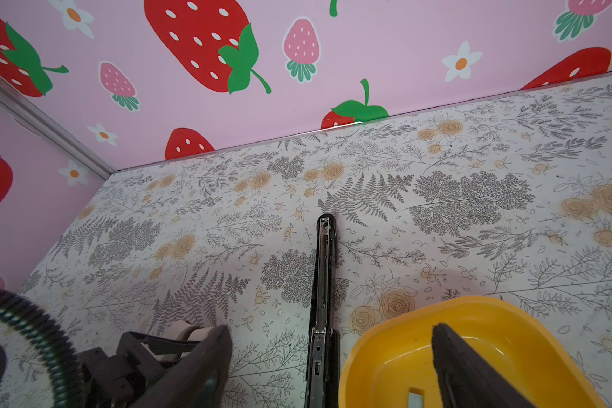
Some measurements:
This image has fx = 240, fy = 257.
If a spotlight crossed the photo starting at the right edge, would it light the staples at (x=416, y=403) after or before lighting the centre?

before

Which side of the image, left or right, is nearer to the staples at (x=416, y=403)?

right

